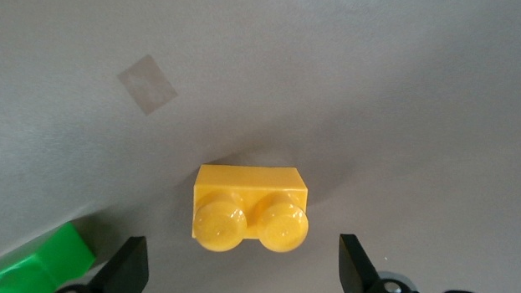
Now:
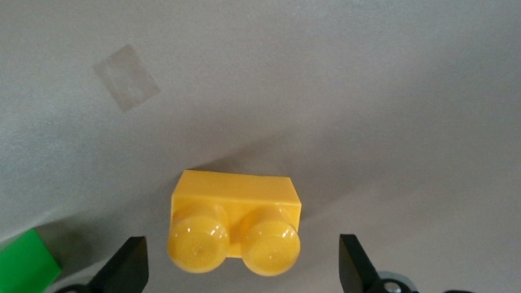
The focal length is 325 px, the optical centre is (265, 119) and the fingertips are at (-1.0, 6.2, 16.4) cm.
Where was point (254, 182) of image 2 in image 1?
[265, 173]
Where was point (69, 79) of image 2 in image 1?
[97, 87]
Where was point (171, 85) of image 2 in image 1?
[187, 89]
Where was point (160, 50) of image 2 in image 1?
[176, 59]
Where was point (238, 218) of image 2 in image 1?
[253, 203]
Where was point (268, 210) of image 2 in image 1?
[279, 195]
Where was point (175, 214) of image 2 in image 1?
[197, 202]
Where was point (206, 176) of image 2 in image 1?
[221, 169]
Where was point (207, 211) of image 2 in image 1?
[226, 198]
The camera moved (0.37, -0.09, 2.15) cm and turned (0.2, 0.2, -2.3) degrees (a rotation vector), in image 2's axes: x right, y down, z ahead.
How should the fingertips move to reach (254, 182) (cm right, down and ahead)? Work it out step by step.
Match in image 1: (265, 173)
Lens distortion: small
Without the rotation = (265, 173) rotated by (-0.2, -0.2, 2.3) degrees = (262, 174)
Shift in x = 262 - 254 = 8 px, too small to triangulate
Estimated depth ≈ 17.7 cm
Right of the camera = (x - centre x) · depth / focal length = (254 - 265) · 17.7 / 325 = -0.6 cm
Down from the camera = (y - centre y) · depth / focal length = (182 - 119) · 17.7 / 325 = 3.4 cm
Offset = (right, down, depth) - fingertips = (-0.6, 3.4, 17.7) - (-1.0, 6.2, 16.4) = (0.4, -2.8, 1.3) cm
Would the fingertips close on that exact spot? no
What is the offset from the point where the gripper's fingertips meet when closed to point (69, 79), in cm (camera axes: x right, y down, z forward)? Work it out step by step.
Match in image 1: (97, 87)
Lens distortion: small
Without the rotation = (97, 87) rotated by (-0.2, -0.2, 2.3) degrees = (97, 81)
Shift in x = 97 - 69 = 28 px
Pixels from centre = 97 - 265 = -168 px
Depth = (focal length · move right - pixels from centre · move ahead) / shift = (325 · 0.37 - (-168) · 2.15) / 28 = (120.25 - (-361.2)) / 28 = 481.45 / 28 = 17.2 cm
Right of the camera = (x - centre x) · depth / focal length = (69 - 265) · 17.2 / 325 = -10.4 cm
Down from the camera = (y - centre y) · depth / focal length = (79 - 119) · 17.2 / 325 = -2.1 cm
Offset = (right, down, depth) - fingertips = (-10.4, -2.1, 17.2) - (-1.0, 6.2, 16.4) = (-9.4, -8.3, 0.8) cm
Would the fingertips close on that exact spot? no
